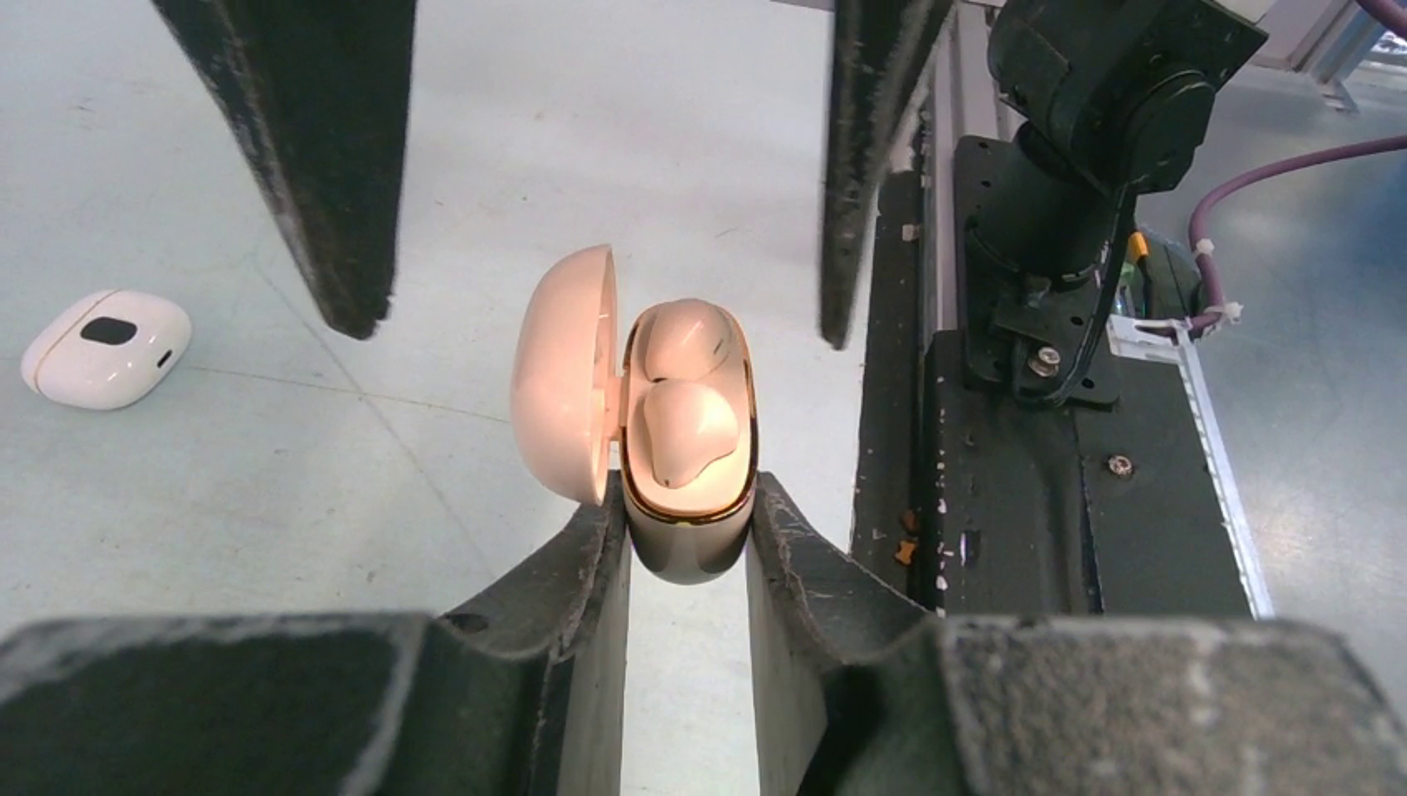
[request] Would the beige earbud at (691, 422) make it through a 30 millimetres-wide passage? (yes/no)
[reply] yes
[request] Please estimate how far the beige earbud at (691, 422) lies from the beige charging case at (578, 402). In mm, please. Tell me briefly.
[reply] ~17 millimetres
